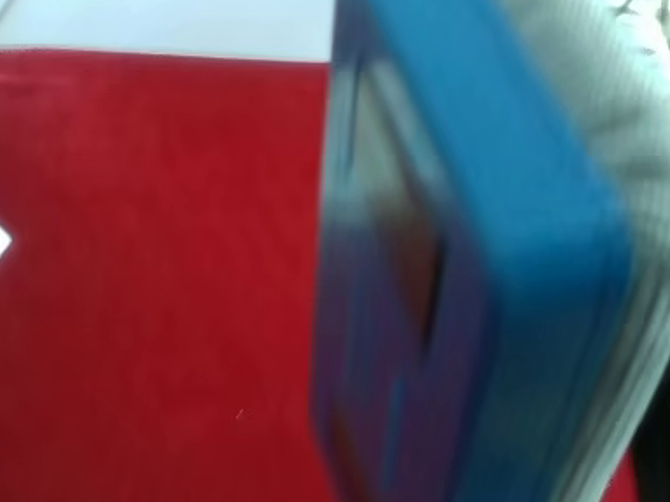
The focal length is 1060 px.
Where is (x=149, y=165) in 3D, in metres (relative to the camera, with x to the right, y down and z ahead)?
(-0.111, -0.051, 0.635)

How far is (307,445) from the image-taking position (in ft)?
1.886

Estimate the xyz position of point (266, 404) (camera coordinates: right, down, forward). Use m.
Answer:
(-0.037, 0.083, 0.573)

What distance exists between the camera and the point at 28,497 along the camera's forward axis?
441 mm

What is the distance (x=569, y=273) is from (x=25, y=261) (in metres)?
0.450

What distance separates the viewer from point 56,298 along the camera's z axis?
51.9 cm

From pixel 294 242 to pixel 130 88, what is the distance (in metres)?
0.143

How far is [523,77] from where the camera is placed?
0.393 ft

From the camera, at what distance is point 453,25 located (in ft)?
0.414

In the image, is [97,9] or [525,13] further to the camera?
[97,9]

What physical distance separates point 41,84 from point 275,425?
0.239 meters

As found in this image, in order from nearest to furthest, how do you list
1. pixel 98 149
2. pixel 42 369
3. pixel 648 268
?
pixel 648 268 → pixel 42 369 → pixel 98 149

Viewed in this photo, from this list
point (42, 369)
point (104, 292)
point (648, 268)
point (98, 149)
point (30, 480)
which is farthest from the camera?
point (98, 149)

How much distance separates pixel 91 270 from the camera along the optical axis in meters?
0.548

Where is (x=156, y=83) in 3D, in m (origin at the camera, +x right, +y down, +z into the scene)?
(-0.117, -0.110, 0.697)

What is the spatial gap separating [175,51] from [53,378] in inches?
12.82

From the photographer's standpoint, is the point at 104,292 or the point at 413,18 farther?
the point at 104,292

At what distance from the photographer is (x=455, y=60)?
122mm

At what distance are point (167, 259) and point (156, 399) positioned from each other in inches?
3.85

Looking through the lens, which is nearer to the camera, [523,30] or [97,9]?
[523,30]

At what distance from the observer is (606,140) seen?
0.113 metres

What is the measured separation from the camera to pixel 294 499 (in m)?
0.543
